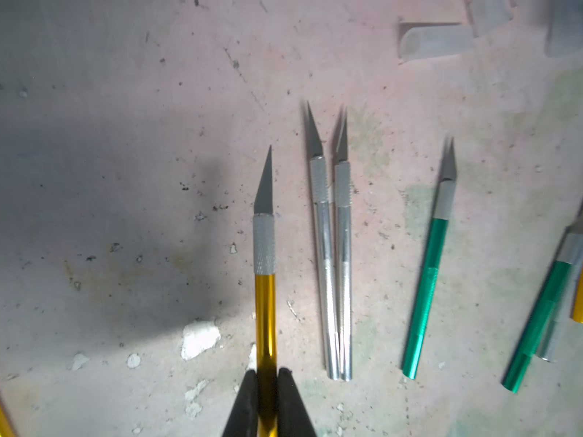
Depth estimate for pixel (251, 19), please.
Around 0.110 meters.

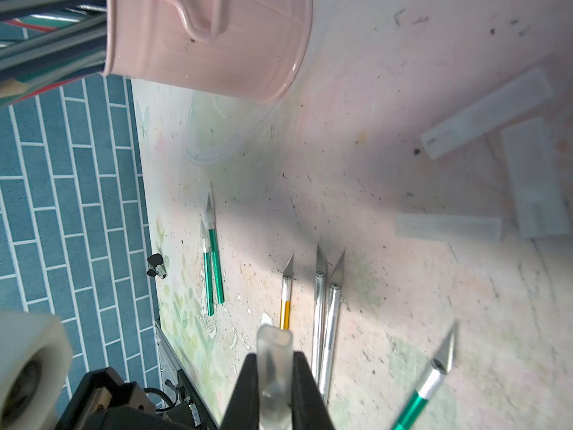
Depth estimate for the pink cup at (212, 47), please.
Around 0.135 meters.

